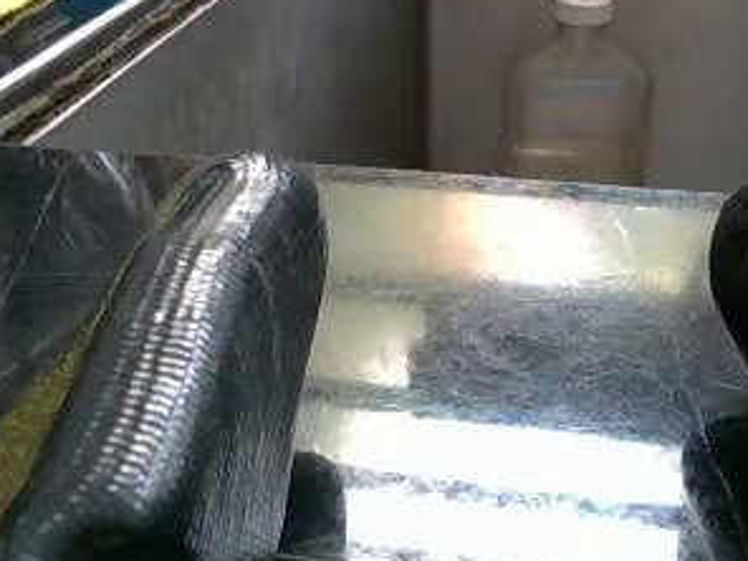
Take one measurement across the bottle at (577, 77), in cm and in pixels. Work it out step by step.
Physical size ≈ 7.2 cm
Endpoints: (510, 74), (646, 82)
Size in pixels = sqrt((646 - 510)^2 + (82 - 74)^2) = 136 px
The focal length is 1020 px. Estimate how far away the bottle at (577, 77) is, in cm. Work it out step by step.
Distance from the camera = focal length * physical size / size in pixels = 1020 * 7.2 / 136 = 54.0 cm
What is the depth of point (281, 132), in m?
0.348
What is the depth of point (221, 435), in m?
0.065
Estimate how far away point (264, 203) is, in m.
0.094
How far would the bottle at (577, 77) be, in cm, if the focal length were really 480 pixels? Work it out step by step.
Distance from the camera = focal length * physical size / size in pixels = 480 * 7.2 / 136 = 25.4 cm
